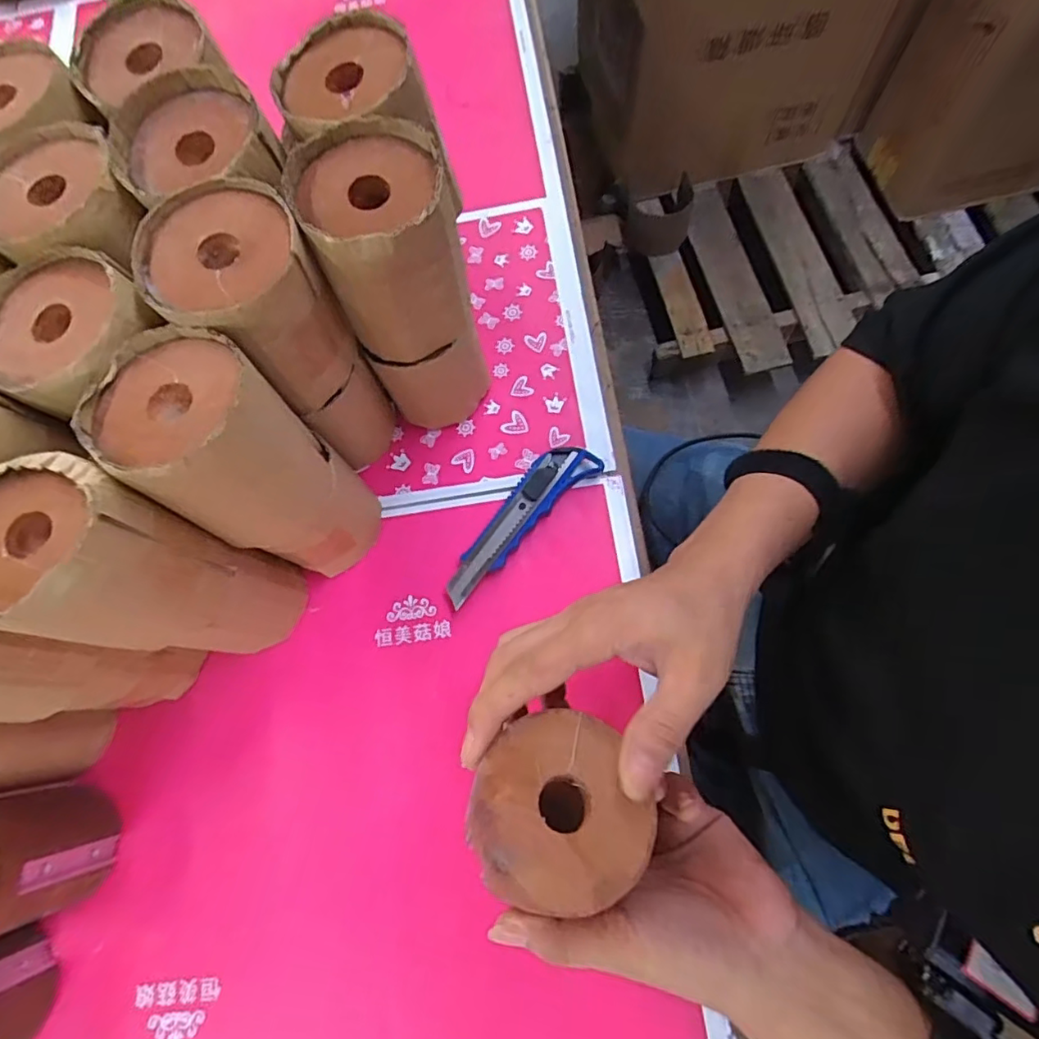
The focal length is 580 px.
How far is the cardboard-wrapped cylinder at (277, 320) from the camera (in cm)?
39.2
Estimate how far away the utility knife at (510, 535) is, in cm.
45.7
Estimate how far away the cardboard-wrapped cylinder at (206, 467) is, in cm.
37.7
